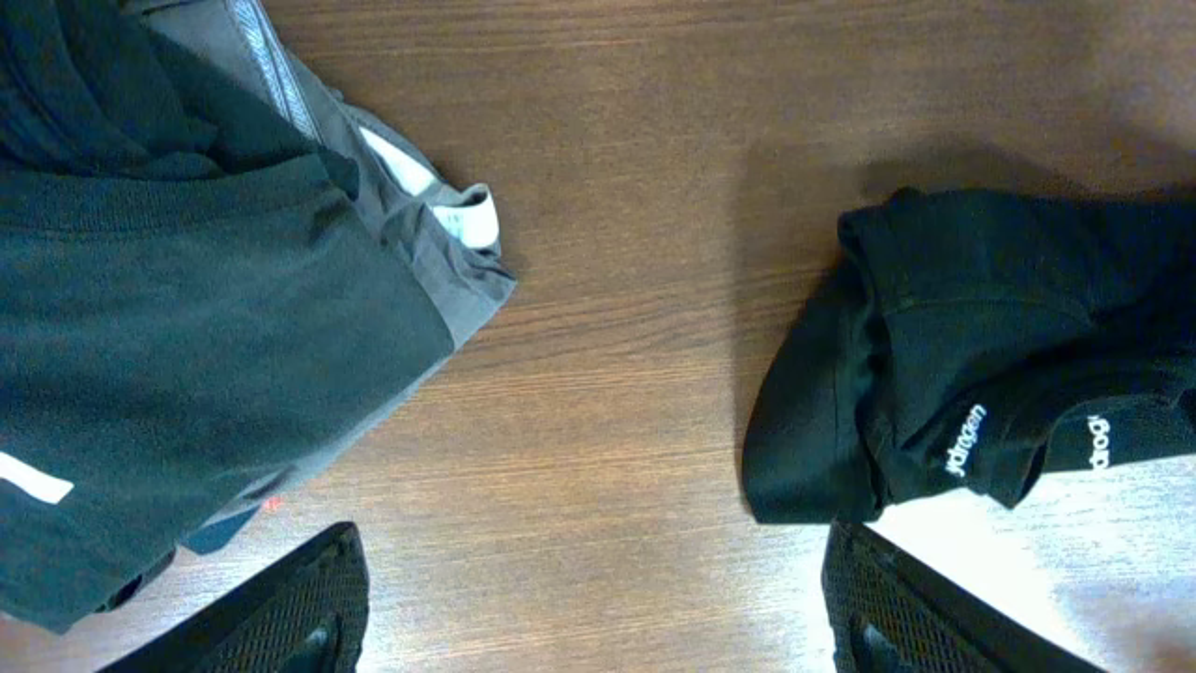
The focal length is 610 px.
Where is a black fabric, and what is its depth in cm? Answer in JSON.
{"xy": [985, 363], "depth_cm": 29.5}
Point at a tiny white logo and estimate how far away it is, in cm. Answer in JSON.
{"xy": [968, 432], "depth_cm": 30.4}
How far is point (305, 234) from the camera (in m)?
0.223
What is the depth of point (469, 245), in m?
0.309
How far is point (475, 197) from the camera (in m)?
0.310
